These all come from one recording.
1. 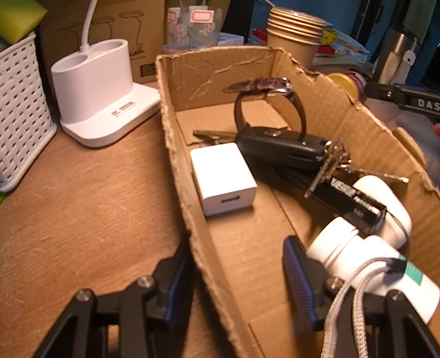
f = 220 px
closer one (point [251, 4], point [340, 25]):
point [251, 4]
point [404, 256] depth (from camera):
9.8 centimeters
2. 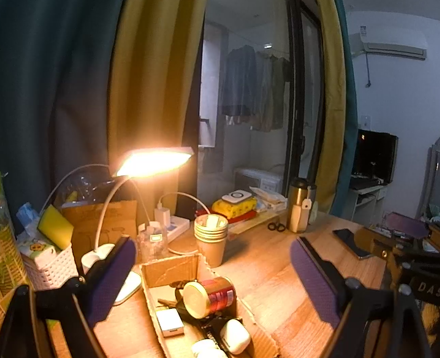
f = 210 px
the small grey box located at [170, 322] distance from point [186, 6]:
73.3 centimeters
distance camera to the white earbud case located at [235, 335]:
22.8 centimeters
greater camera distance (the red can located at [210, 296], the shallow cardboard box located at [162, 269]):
the shallow cardboard box
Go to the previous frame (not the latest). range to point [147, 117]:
20.4 centimeters
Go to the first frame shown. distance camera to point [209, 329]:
9.6 centimeters
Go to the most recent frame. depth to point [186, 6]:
43.5 centimeters
